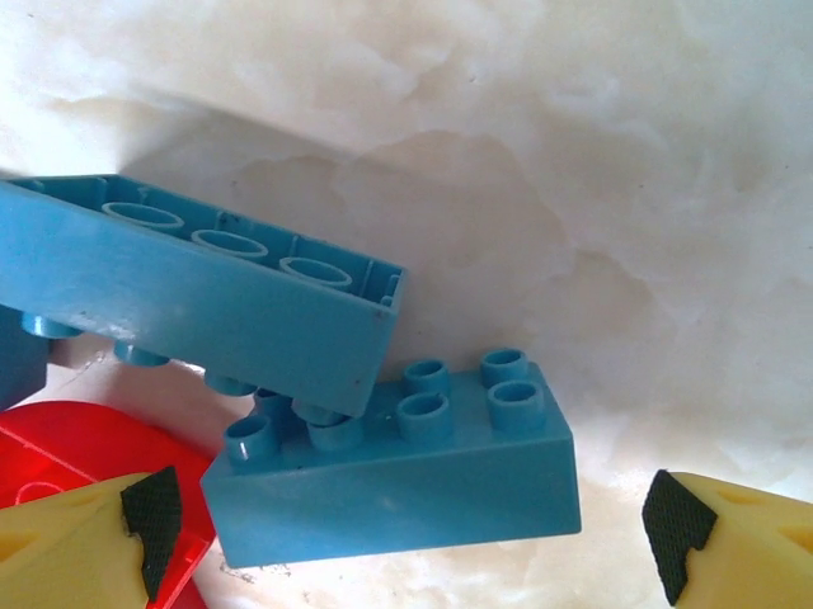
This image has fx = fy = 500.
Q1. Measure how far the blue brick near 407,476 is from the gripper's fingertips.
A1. 0.014 m

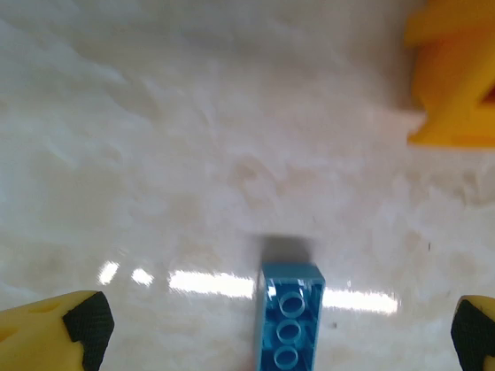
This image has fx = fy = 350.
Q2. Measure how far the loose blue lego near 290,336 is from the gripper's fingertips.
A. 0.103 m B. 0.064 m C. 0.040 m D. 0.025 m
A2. A.

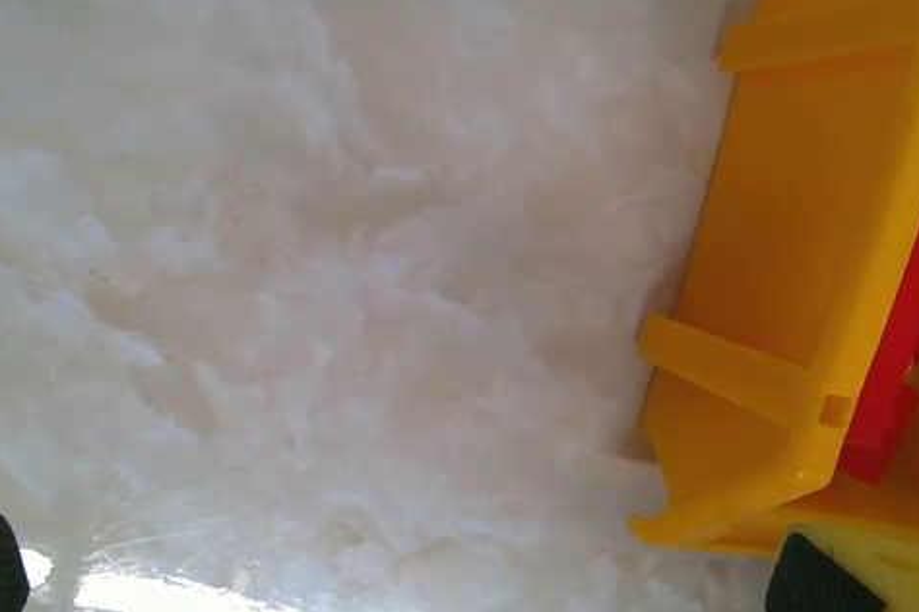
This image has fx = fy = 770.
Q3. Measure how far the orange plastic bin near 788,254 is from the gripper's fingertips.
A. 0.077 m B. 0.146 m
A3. B.

